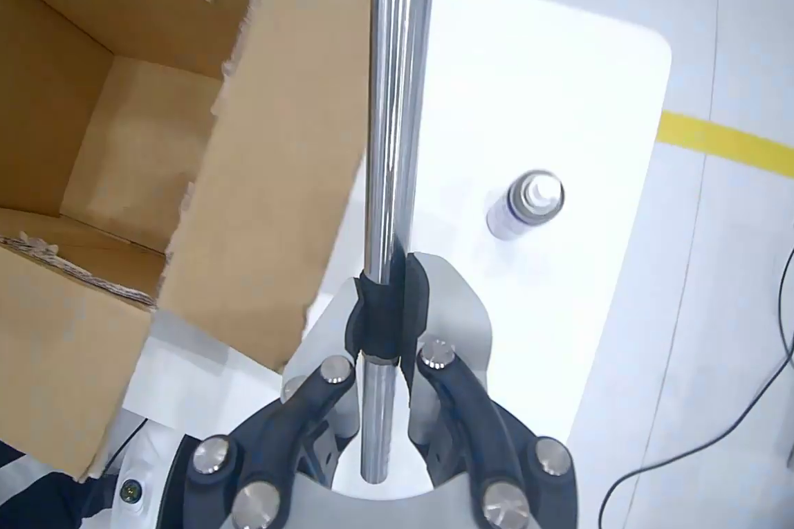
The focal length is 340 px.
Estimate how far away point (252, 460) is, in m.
0.07
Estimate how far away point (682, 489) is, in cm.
84.8
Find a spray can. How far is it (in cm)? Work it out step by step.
Pixel: (531, 202)
Edges: (512, 183), (537, 227)
Size in the image = √((537 - 512)² + (227 - 183)²) = 51 px
Actual size ≈ 4.2 cm
Distance = focal length × actual size / size in the image = 340 × 4.2 / 51 = 28.0 cm
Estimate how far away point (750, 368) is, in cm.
86.4
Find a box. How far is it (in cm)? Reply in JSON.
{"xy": [165, 118], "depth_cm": 39.3}
